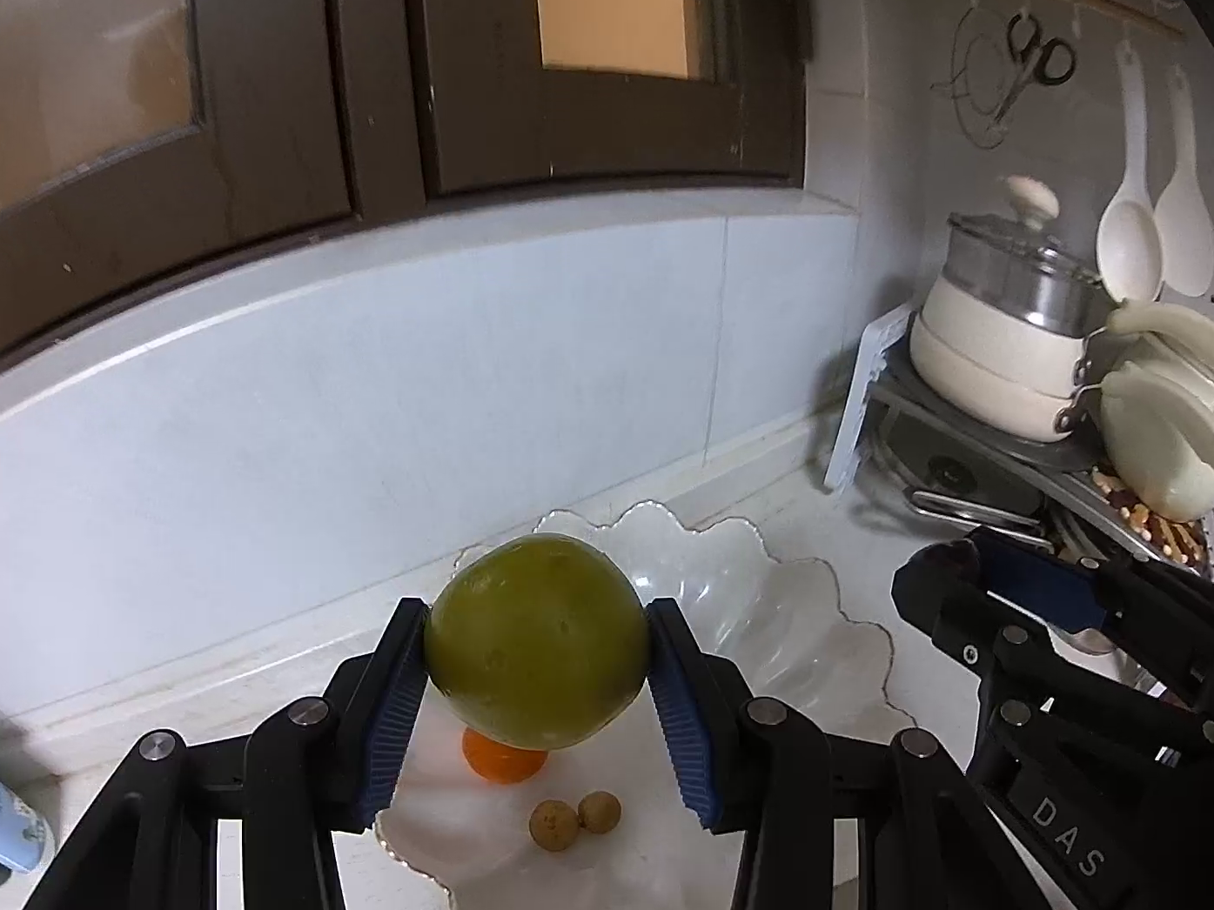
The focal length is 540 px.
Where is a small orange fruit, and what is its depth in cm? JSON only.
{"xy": [504, 764], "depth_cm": 25.0}
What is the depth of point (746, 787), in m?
0.065
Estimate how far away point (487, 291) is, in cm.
26.0
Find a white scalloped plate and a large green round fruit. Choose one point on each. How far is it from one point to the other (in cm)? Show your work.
White scalloped plate: at (787, 632), depth ≈ 29.8 cm
Large green round fruit: at (536, 645), depth ≈ 9.3 cm
Offset in the image plane ≈ 17.0 cm
Depth offset = 29.8 - 9.3 = 20.5 cm
Distance = √(offset in the image plane² + depth offset²) = √(17.0² + 20.5²) = 26.6 cm
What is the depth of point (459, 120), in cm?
26.1
